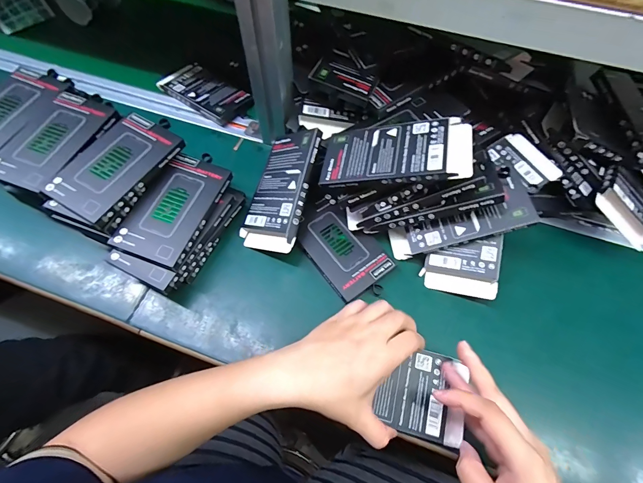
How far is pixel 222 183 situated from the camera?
1.210ft

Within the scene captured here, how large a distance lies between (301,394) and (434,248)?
21.5 cm

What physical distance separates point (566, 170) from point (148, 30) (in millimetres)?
948

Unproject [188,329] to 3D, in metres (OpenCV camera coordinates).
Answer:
(-0.146, 0.097, 0.345)

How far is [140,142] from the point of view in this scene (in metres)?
0.36

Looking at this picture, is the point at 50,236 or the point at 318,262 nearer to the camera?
the point at 318,262

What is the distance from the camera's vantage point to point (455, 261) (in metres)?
0.36

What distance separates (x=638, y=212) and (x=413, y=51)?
0.32 m

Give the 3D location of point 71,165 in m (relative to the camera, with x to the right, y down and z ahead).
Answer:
(-0.275, -0.083, 0.345)

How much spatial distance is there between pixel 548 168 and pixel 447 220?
0.14 meters

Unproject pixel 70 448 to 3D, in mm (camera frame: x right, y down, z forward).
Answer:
(-215, 177, 268)

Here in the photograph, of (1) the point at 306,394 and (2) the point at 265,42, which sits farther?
(2) the point at 265,42

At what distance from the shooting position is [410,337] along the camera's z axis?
0.981ft

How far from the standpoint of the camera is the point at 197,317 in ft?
1.16

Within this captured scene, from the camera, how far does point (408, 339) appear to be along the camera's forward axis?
0.30 m

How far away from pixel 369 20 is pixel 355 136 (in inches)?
6.24

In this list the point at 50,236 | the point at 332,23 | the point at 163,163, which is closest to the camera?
the point at 163,163

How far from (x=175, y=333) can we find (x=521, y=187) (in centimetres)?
41.1

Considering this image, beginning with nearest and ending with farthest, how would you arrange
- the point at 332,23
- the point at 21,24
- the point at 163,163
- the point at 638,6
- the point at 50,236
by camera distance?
the point at 638,6 < the point at 163,163 < the point at 332,23 < the point at 21,24 < the point at 50,236

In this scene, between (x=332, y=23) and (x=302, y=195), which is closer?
(x=302, y=195)

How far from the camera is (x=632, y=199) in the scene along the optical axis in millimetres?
362

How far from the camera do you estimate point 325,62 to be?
1.270ft

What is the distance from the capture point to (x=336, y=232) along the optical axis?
391 millimetres
